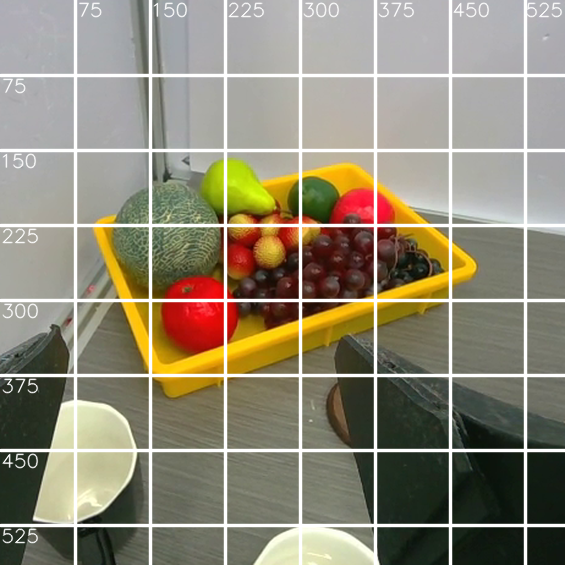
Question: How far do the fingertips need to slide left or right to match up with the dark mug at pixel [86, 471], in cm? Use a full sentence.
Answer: In the left-right direction, the dark mug at pixel [86, 471] is displaced from the claw by 9.3 cm to the left.

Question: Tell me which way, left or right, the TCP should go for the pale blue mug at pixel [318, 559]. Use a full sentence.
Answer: The pale blue mug at pixel [318, 559] is positioned to the gripper's right.

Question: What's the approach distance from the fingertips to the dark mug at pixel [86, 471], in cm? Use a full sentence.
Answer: The fingertips would draw even with the dark mug at pixel [86, 471] after a forward move of 4.4 cm.

